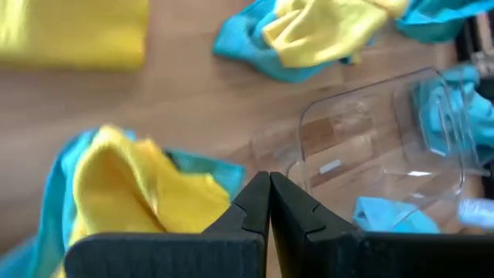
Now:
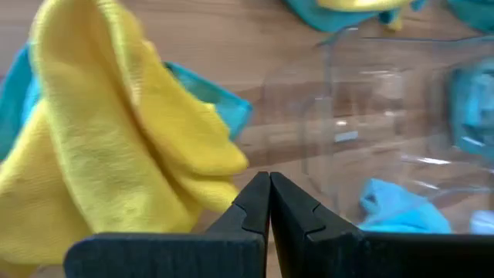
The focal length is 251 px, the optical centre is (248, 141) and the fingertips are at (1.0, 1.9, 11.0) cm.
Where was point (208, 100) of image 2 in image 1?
[205, 170]
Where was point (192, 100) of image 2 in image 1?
[193, 180]
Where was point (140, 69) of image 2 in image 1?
[156, 187]
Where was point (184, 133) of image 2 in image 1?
[194, 216]
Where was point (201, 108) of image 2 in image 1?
[203, 186]
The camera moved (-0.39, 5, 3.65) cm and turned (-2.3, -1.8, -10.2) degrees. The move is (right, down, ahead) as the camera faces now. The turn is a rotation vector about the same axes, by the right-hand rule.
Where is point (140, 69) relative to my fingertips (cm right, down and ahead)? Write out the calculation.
Match in image 1: (156, 187)
Lens distortion: small
With the camera's turn undone = (156, 187) rotated by (2.3, 1.8, 10.2) degrees = (160, 160)
Disparity in y = 160 − 69 = 91 px
Pixels from centre = 160 − 141 = 19 px
Depth = (focal length × move down − pixels from centre × move ahead) ÷ disparity = (251 × 5 − 19 × 3.65) ÷ 91 = (1255 − 69.35) ÷ 91 = 1185.65 ÷ 91 = 13.0 cm
Right of the camera = (x − centre x) × depth ÷ focal length = (140 − 248) × 13.0 ÷ 251 = -5.6 cm
Down from the camera = (y − centre y) × depth ÷ focal length = (69 − 141) × 13.0 ÷ 251 = -3.7 cm
From the fingertips = (right, down, depth) − fingertips = (-5.6, -3.7, 13.0) − (1.0, 1.9, 11.0) = (-6.6, -5.6, 2.0) cm
Between the fingers? no
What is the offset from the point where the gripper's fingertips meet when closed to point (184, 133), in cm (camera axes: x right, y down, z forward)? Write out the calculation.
Match in image 1: (194, 216)
Lens distortion: small
With the camera's turn undone = (194, 216) rotated by (2.3, 1.8, 10.2) degrees = (191, 195)
Disparity in y = 195 − 133 = 62 px
Pixels from centre = 195 − 141 = 54 px
Depth = (focal length × move down − pixels from centre × move ahead) ÷ disparity = (251 × 5 − 54 × 3.65) ÷ 62 = (1255 − 197.1) ÷ 62 = 1057.9 ÷ 62 = 17.1 cm
Right of the camera = (x − centre x) × depth ÷ focal length = (184 − 248) × 17.1 ÷ 251 = -4.4 cm
Down from the camera = (y − centre y) × depth ÷ focal length = (133 − 141) × 17.1 ÷ 251 = -0.5 cm
From the fingertips = (right, down, depth) − fingertips = (-4.4, -0.5, 17.1) − (1.0, 1.9, 11.0) = (-5.4, -2.4, 6.1) cm
Between the fingers? no
